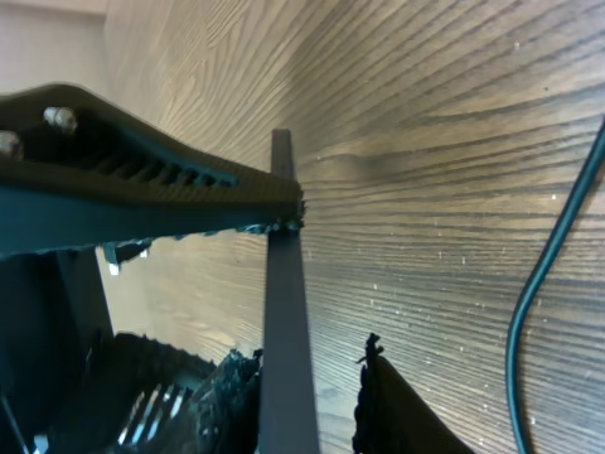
Along the camera's viewing axis, point (526, 270) is 6.2 inches out.
Taking depth into account, point (35, 114) and point (526, 270) are 6.6 inches apart.
The depth at point (35, 114) is 3.9 inches.
